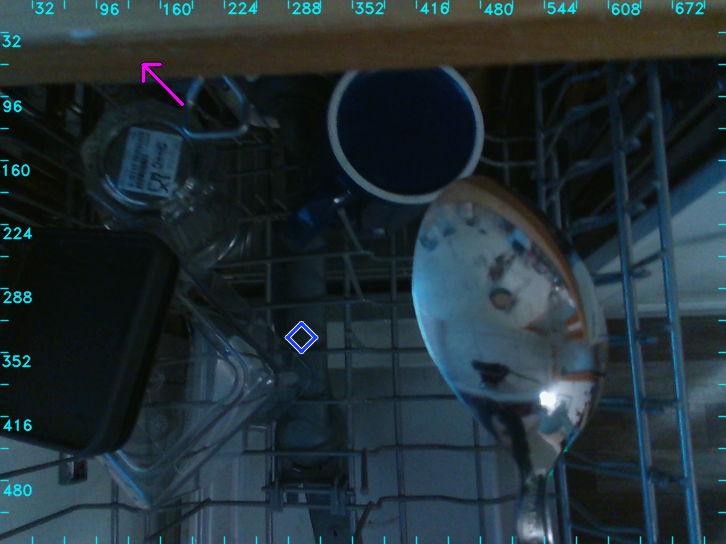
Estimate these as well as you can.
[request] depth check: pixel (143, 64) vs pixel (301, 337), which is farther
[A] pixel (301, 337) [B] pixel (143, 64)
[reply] A
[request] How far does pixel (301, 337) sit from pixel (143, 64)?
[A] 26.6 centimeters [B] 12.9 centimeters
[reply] A
